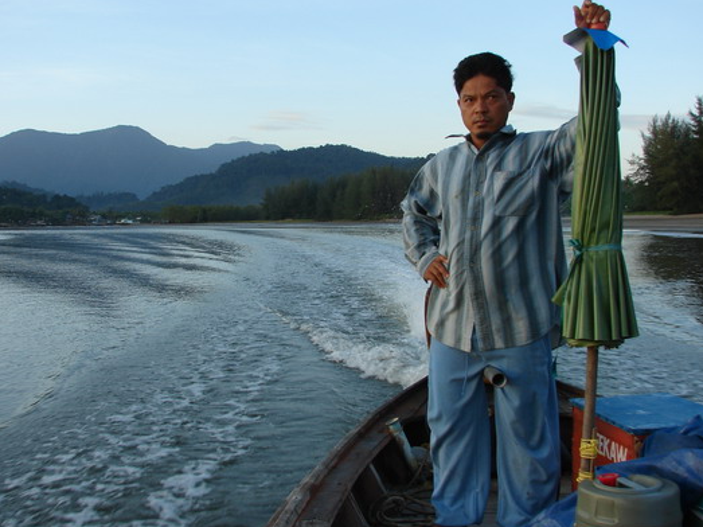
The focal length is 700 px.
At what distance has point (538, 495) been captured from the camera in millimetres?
2699

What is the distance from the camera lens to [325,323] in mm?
13235

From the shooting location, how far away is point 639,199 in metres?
65.4

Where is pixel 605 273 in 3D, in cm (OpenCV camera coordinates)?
(79, 3, 218)

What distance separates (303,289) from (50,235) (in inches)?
2022

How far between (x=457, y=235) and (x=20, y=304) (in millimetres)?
15568

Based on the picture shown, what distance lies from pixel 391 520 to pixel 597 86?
227 centimetres

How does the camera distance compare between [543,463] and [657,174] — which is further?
[657,174]

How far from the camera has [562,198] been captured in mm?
2662

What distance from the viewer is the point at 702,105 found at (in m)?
56.5

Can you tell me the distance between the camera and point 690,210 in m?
55.6

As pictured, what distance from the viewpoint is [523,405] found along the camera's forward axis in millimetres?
2636

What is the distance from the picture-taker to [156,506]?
513 cm

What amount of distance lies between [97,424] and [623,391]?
233 inches

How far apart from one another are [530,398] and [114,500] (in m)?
3.79

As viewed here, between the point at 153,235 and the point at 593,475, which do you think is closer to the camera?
the point at 593,475

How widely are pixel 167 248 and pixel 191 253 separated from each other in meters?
5.43

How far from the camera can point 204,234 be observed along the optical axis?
61.7 m

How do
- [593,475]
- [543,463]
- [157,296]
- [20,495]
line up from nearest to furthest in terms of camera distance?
[593,475] → [543,463] → [20,495] → [157,296]

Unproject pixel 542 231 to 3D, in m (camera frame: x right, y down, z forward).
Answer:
(0.72, -0.12, 2.65)

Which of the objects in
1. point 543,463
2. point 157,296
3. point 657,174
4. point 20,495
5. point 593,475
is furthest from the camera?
point 657,174

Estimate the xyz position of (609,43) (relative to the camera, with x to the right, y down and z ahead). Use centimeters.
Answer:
(76, -65, 207)

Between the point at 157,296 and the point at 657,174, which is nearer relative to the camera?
the point at 157,296
